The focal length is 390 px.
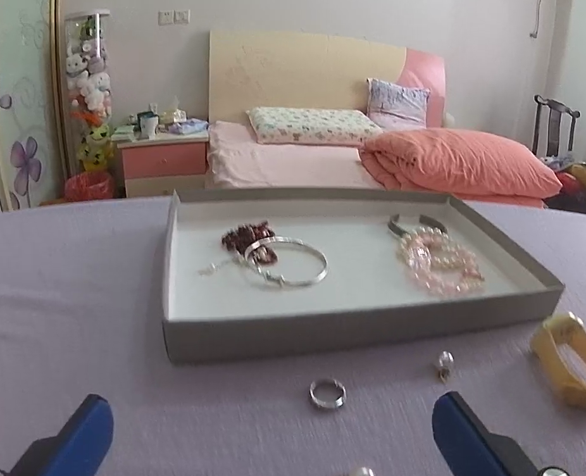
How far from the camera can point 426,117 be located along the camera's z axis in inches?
91.17

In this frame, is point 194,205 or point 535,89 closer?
point 194,205

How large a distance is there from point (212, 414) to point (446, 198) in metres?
0.381

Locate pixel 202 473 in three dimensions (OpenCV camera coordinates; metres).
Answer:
(-0.043, 0.112, 0.158)

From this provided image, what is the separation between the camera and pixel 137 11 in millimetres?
1777

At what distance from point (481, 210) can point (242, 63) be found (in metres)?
1.846

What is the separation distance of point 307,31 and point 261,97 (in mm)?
494

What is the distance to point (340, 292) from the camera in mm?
301

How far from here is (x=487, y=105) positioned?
2529 mm

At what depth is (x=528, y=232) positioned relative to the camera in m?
0.472

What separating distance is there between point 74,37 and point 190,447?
2174 millimetres

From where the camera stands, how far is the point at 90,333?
0.234 m

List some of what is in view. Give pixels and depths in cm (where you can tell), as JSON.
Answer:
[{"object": "nightstand", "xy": [162, 162], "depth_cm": 188.4}, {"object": "silver bangle", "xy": [290, 271]}, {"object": "grey tray", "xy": [357, 328], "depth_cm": 23.6}, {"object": "silver ring", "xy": [326, 394]}, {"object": "pink bed", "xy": [370, 157], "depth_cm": 161.5}, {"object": "yellow watch", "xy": [571, 370]}]

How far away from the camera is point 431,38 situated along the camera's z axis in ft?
7.294

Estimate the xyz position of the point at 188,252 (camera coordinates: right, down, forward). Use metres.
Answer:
(-0.091, 0.011, 0.333)

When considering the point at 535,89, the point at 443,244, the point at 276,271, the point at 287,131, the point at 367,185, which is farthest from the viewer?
the point at 535,89

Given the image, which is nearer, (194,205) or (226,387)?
(226,387)

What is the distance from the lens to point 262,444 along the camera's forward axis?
6.97 inches
